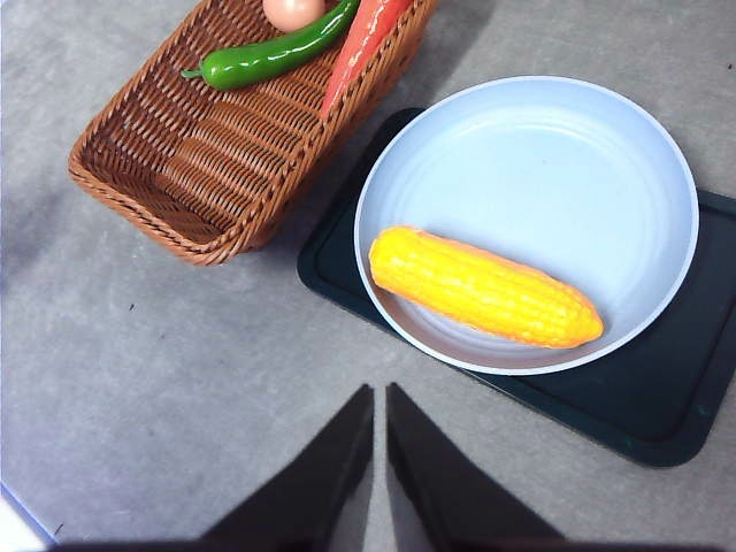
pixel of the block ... Not in this picture
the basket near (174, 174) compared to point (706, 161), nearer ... Point (706, 161)
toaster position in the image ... Not in the image
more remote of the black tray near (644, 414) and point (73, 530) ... Point (73, 530)
